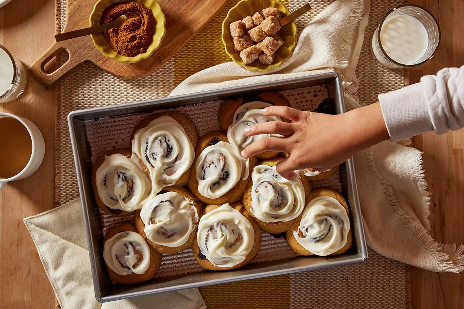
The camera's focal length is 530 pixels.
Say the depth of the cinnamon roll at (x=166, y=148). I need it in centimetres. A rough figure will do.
Roughly 64 cm.

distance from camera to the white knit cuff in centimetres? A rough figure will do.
Roughly 54 cm.

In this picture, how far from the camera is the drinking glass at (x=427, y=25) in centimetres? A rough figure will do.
Roughly 68 cm.

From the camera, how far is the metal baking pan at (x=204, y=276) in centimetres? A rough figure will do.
Roughly 65 cm.

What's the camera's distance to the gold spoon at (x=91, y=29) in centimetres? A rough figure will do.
Roughly 67 cm.

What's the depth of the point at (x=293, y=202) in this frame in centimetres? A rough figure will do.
Roughly 63 cm.

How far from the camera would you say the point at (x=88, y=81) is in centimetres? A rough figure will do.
Roughly 71 cm.

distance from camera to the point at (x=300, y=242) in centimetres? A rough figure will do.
Roughly 64 cm.

